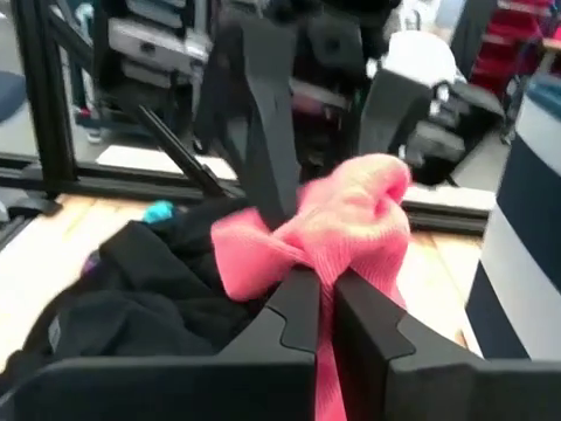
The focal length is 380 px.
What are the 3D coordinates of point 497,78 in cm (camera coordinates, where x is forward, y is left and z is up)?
(390.9, -227.0, 137.6)

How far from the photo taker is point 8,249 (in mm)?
431

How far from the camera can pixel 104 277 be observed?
12.62 inches

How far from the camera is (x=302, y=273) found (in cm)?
9.5

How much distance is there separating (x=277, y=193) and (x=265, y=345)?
0.201ft

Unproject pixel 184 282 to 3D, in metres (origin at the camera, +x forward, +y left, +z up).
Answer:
(0.316, 0.080, -0.060)

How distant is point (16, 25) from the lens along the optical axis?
43.4 cm

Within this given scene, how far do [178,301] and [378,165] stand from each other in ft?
0.773

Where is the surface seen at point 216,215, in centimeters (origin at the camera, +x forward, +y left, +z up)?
(40.5, 6.7, -0.6)

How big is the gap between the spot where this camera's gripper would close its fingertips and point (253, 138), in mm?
53

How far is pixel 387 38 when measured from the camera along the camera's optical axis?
175mm

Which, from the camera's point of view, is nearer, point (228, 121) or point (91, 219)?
point (228, 121)

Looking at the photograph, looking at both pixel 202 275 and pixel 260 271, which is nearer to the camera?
pixel 260 271

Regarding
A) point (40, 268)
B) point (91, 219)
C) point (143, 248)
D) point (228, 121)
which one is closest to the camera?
point (228, 121)

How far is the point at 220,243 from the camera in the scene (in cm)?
11.9

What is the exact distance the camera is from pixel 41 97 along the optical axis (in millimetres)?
476

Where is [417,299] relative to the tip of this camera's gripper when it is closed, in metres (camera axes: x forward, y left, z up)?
(0.335, -0.150, -0.086)

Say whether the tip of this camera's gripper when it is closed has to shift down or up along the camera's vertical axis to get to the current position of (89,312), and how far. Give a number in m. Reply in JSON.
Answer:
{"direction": "down", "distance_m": 0.054}

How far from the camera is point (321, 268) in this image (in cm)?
9.6

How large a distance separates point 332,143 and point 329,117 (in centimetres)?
1.6

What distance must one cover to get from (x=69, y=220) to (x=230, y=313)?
1.027 ft

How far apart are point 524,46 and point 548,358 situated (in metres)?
4.363

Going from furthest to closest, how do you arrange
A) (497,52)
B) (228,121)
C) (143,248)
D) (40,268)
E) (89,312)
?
(497,52) → (40,268) → (143,248) → (89,312) → (228,121)

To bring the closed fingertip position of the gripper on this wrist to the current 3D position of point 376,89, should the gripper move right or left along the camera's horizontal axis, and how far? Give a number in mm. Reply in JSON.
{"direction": "right", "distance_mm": 27}

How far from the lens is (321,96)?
172 millimetres

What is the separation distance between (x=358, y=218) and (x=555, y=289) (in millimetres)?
214
